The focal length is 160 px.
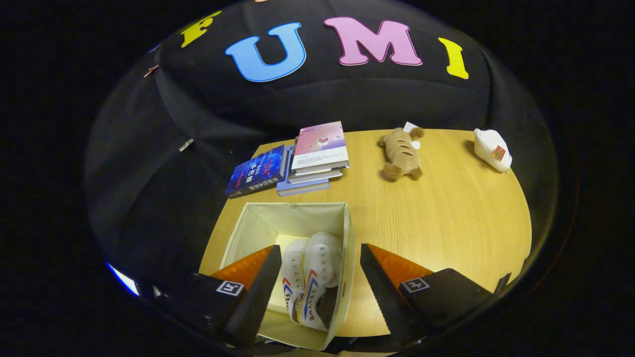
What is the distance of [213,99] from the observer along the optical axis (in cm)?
56.5

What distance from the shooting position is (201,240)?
681mm

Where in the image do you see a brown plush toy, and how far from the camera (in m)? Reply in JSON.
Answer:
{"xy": [401, 153], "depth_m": 0.417}

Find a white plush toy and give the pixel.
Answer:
[492,148]

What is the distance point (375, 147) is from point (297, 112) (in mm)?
378

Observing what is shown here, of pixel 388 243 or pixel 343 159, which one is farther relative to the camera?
pixel 343 159

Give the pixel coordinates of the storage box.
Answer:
(342,238)

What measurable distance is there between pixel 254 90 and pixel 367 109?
1.627 ft

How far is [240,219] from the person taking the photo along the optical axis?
268 millimetres

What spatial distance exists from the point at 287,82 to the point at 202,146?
2.155ft

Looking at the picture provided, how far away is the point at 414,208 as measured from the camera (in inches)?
14.02

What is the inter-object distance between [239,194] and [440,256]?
25.58 inches

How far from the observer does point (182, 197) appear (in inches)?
25.48

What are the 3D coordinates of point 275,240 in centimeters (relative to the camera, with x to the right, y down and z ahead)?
(-11.6, 15.7, 36.9)

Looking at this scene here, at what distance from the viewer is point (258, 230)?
1.020ft

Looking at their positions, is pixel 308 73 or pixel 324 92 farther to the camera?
pixel 324 92

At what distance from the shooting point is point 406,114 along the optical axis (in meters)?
0.58

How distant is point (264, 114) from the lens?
658mm

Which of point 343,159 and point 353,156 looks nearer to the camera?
point 343,159

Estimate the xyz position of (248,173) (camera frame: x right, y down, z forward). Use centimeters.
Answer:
(-26.8, -4.5, 54.9)
